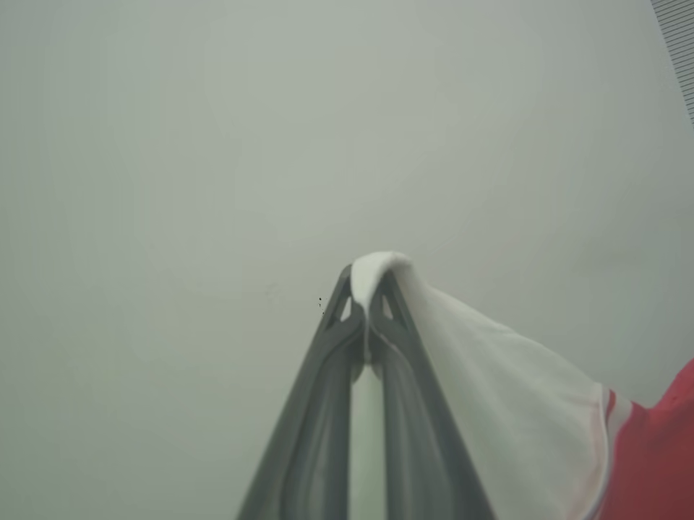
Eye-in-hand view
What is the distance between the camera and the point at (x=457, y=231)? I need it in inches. Close to 22 in.
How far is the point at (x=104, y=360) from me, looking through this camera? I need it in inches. I'd estimate 20 in.
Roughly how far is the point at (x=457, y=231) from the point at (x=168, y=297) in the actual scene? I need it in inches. Roughly 17 in.
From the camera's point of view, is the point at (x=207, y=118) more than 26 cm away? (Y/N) Y
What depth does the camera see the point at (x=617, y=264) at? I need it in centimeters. The depth is 58 cm.
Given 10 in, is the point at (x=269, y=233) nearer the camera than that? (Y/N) N
